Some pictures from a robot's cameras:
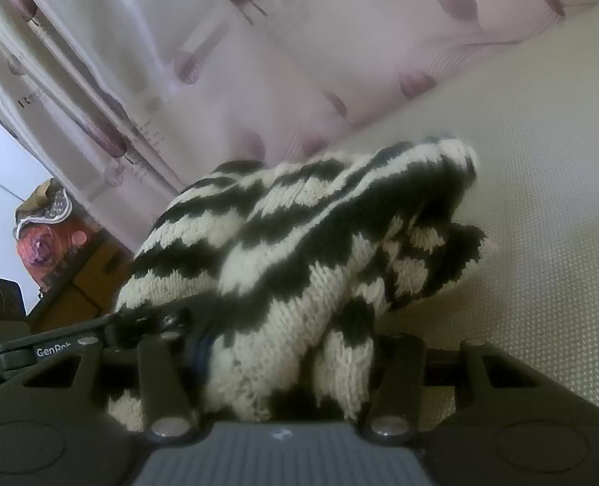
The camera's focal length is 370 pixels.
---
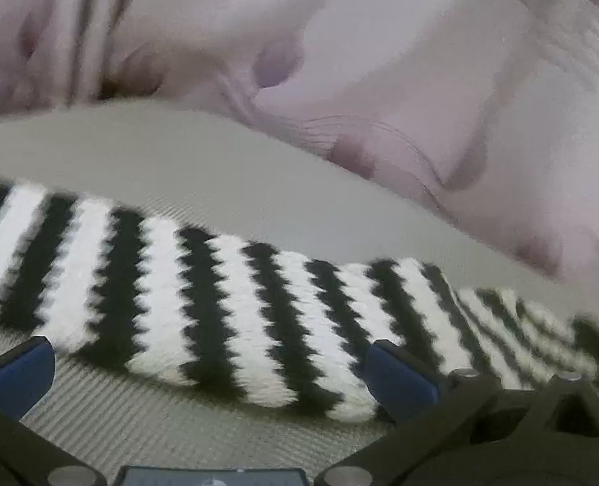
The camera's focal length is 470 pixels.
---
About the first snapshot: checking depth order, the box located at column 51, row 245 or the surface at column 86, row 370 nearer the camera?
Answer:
The surface at column 86, row 370
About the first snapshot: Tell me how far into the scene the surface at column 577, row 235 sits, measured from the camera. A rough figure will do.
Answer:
Roughly 166mm
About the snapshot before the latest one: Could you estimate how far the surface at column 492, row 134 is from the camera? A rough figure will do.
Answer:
Roughly 296mm
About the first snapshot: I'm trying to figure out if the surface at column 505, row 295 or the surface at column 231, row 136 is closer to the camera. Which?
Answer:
The surface at column 505, row 295
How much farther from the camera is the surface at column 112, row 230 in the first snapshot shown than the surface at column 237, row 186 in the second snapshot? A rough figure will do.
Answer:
721mm
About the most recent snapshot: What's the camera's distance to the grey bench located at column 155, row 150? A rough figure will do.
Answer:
Roughly 362mm
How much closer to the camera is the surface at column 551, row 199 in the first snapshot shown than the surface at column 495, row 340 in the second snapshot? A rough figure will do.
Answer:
89mm
